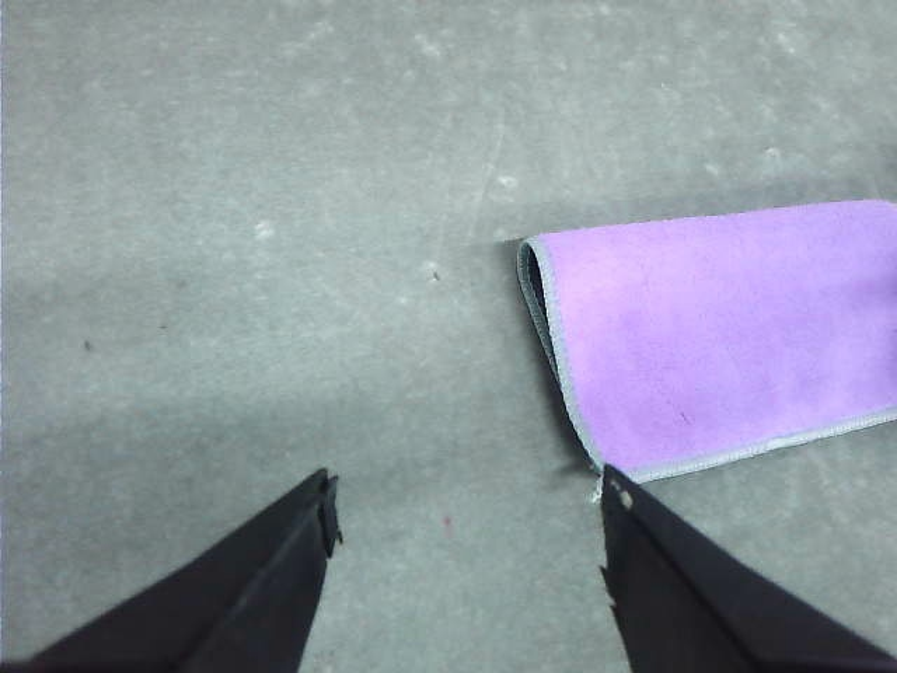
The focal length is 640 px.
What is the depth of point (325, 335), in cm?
28.1
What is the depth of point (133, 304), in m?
0.267
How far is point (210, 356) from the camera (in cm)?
26.7
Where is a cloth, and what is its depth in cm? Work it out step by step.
Position in the image: (708, 342)
Opposite edges: (705, 217), (730, 458)
Span in the image = sqrt((730 - 705)**2 + (458 - 217)**2) = 242 px
Physical span ~ 12.7 cm
Distance = focal length * physical span / span in the image = 640 * 12.7 / 242 = 33.6 cm
